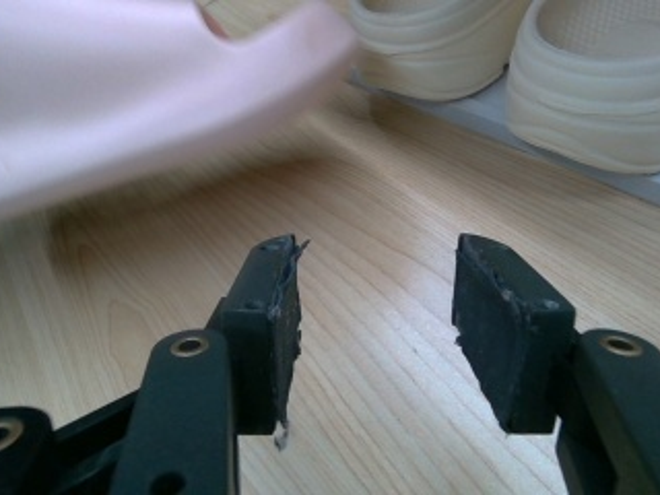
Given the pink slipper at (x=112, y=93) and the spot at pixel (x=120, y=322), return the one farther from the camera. the spot at pixel (x=120, y=322)
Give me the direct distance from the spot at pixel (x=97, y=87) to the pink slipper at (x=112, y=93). roughly 0.6 centimeters
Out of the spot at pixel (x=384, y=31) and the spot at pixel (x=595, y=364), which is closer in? the spot at pixel (x=595, y=364)
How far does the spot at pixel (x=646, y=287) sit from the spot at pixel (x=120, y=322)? roughly 24.5 centimeters
